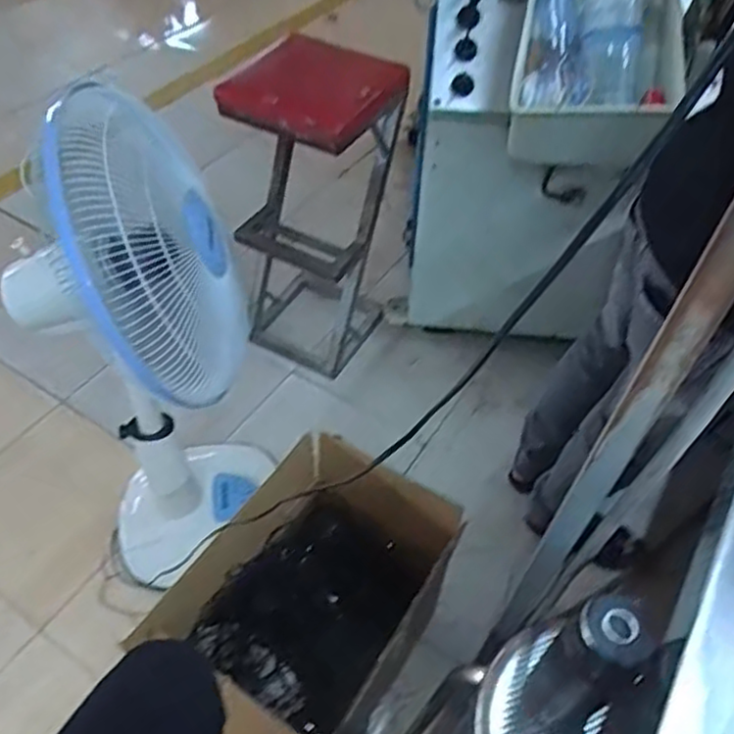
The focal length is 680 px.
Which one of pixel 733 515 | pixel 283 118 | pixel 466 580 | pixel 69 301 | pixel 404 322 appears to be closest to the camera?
pixel 733 515

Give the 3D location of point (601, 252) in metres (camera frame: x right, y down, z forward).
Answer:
(0.536, -0.262, 1.551)

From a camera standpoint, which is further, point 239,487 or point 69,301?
point 239,487

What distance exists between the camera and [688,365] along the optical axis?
497 mm

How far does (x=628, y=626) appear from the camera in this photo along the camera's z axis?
2.048ft

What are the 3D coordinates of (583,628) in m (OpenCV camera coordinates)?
(0.208, 0.251, 0.649)

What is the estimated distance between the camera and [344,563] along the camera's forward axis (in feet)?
3.736

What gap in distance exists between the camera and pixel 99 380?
1716mm

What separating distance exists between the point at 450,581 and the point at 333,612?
44.3cm

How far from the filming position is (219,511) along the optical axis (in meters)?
1.438

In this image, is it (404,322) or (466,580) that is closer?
(466,580)

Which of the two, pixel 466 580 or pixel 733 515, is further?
pixel 466 580

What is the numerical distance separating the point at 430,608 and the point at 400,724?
0.219 metres

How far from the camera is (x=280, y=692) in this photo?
3.391 ft

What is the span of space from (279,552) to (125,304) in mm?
502

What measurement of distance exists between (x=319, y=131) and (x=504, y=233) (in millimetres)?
464

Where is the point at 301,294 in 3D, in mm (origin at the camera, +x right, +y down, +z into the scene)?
(-185, -205, 1910)

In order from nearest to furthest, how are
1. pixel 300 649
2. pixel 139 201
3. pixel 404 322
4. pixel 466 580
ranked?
pixel 139 201 → pixel 300 649 → pixel 466 580 → pixel 404 322

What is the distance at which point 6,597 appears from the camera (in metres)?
1.350

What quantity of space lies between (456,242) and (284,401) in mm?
586

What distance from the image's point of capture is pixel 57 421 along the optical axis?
1.622 meters

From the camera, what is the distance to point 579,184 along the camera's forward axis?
53.14 inches

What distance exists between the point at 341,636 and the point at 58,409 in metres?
0.997
